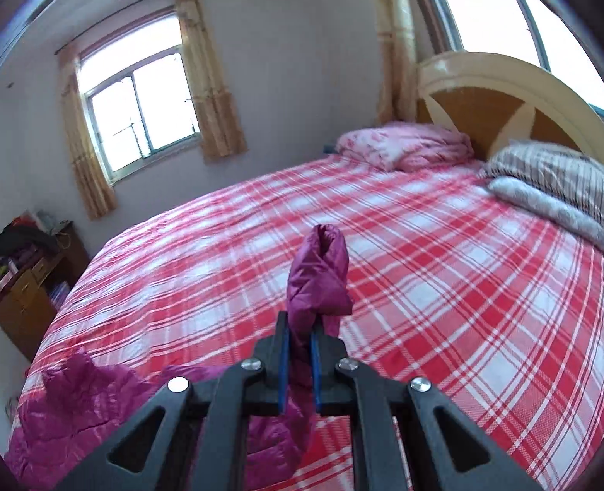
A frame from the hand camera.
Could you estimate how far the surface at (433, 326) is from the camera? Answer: 27 cm.
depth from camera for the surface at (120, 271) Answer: 64 cm.
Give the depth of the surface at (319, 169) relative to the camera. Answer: 109 cm.
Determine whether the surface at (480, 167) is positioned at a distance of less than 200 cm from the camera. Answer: Yes.
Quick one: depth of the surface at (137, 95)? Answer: 139 cm.
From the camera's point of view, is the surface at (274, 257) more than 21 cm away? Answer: Yes.
